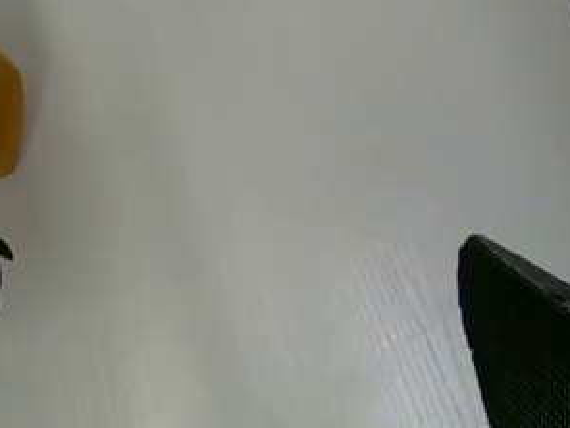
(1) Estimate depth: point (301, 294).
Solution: approx. 48.3 cm
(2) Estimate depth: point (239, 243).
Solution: approx. 48.5 cm
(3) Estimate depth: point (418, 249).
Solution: approx. 48.8 cm
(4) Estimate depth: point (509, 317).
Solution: approx. 12.5 cm
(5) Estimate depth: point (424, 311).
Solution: approx. 48.4 cm
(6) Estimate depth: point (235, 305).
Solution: approx. 48.1 cm
